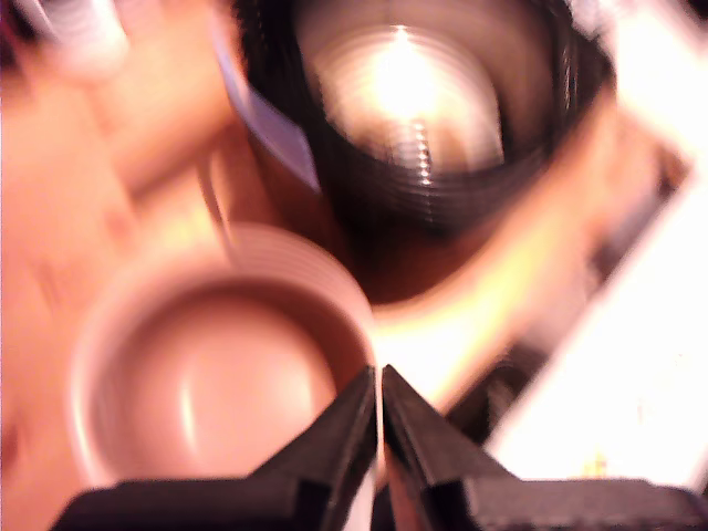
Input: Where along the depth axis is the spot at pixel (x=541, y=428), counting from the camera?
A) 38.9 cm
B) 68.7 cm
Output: A
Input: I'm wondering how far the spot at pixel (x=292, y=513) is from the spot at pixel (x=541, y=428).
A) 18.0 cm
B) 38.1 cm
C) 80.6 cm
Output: B
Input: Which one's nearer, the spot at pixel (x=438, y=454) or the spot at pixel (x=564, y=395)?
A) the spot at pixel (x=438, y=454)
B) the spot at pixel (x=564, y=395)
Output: A
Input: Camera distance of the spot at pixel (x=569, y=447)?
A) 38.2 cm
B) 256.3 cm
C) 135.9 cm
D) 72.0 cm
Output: A
